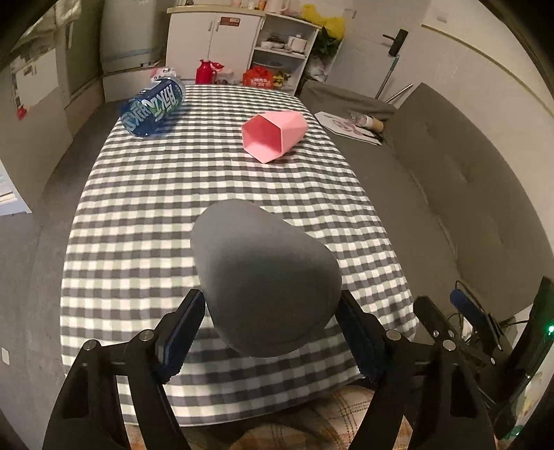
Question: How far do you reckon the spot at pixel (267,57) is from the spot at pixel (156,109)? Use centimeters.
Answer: 188.2 cm.

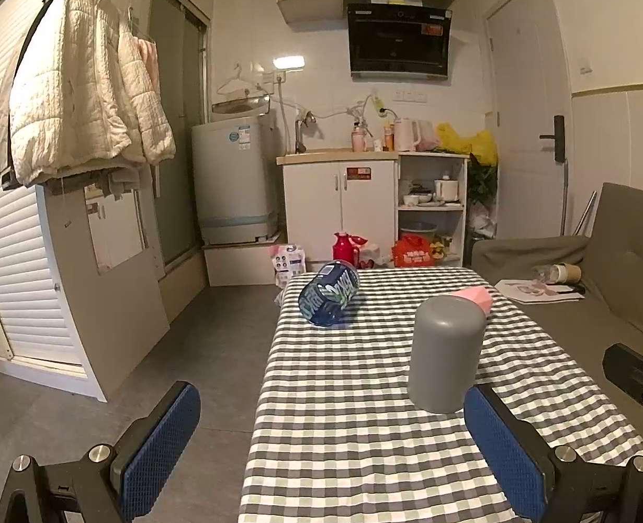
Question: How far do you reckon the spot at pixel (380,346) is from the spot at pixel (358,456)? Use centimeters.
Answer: 18.1 cm.

